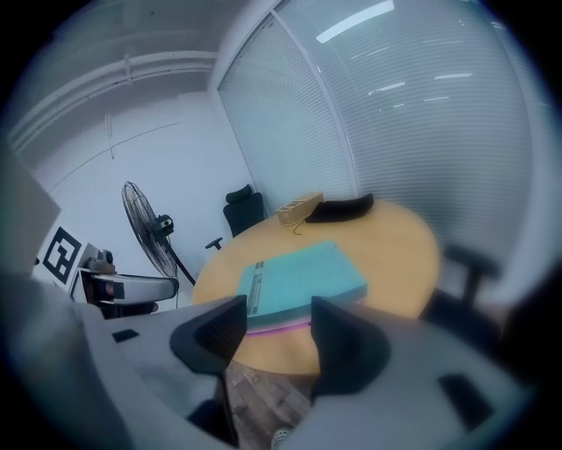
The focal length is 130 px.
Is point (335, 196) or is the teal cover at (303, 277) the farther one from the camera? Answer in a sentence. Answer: Out of point (335, 196) and the teal cover at (303, 277), the one further from the camera is point (335, 196).
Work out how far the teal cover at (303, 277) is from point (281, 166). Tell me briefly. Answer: Straight-line distance, the teal cover at (303, 277) to point (281, 166): 1055 millimetres.
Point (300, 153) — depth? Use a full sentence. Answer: The distance from the camera to point (300, 153) comes out to 903 millimetres.
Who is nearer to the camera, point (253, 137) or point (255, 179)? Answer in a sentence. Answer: Between point (253, 137) and point (255, 179), the one more in the foreground is point (253, 137).
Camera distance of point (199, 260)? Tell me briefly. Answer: From the lens, point (199, 260) is about 1354 millimetres away.
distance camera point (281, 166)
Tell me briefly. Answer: Measured from the camera, point (281, 166) is 1089 millimetres away.
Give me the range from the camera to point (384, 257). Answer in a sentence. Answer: The estimated depth of point (384, 257) from the camera is 280 millimetres.
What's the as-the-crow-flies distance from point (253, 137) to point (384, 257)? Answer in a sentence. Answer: The vector from point (253, 137) to point (384, 257) has a length of 1383 millimetres.
